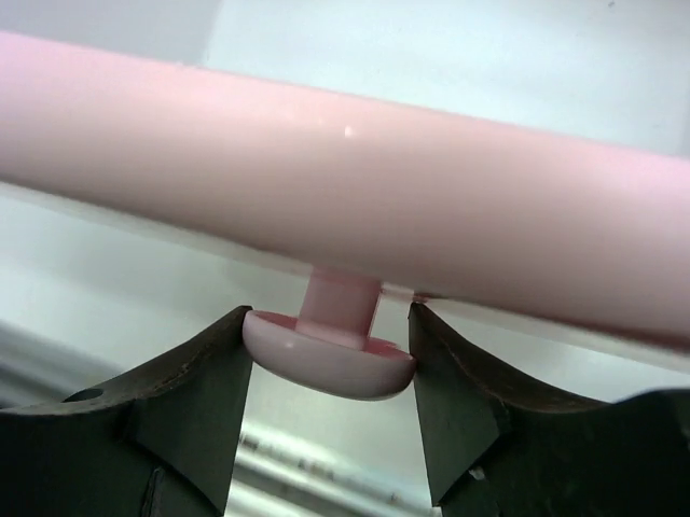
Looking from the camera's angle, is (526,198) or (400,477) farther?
(400,477)

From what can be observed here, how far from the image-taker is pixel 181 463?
83 mm

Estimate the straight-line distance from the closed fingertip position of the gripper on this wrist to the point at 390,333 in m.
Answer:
0.149

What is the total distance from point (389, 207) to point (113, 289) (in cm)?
30.1

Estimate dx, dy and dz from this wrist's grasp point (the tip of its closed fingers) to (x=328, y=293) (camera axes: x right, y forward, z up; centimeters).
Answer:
(-0.1, -1.1, 0.9)

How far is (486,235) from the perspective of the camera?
0.340 ft

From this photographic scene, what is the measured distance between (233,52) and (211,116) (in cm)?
24.1

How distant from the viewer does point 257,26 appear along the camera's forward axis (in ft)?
1.030

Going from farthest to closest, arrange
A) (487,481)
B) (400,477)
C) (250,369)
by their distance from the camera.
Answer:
(400,477) → (250,369) → (487,481)

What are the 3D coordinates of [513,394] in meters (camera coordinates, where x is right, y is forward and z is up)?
(0.028, 0.072, -0.023)

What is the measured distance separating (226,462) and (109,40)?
34.5 cm

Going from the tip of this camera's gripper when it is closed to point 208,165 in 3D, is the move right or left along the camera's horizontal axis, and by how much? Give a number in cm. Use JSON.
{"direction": "left", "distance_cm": 3.0}

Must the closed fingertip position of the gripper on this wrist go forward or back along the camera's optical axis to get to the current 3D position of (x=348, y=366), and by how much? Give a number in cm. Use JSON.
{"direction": "back", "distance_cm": 2.8}

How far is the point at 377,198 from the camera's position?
0.107 m

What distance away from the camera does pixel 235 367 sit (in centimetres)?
12.1

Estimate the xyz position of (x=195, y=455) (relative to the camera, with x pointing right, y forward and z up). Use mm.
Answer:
(-33, 91, -42)

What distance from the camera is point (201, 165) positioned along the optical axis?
109 mm

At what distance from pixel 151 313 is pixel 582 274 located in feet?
1.005

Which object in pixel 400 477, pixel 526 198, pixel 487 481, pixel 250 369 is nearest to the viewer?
pixel 487 481

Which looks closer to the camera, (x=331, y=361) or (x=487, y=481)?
(x=487, y=481)

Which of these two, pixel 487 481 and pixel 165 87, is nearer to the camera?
pixel 487 481

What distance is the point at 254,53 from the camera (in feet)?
1.024

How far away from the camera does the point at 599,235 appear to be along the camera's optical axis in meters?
0.101

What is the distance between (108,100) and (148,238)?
24.4cm

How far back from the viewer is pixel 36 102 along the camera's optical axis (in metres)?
0.111

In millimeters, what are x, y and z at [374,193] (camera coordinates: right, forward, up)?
(7, 107, 17)

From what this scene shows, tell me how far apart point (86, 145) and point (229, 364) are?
6.9 centimetres
